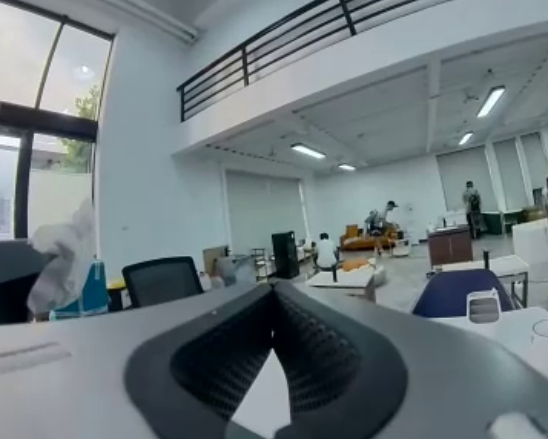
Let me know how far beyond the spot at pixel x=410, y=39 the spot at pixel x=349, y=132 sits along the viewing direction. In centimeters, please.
247
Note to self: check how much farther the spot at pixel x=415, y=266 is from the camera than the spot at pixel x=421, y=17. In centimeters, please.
290
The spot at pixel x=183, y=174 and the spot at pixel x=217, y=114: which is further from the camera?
spot at pixel x=183, y=174
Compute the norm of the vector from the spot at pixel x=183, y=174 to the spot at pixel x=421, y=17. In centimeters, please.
378
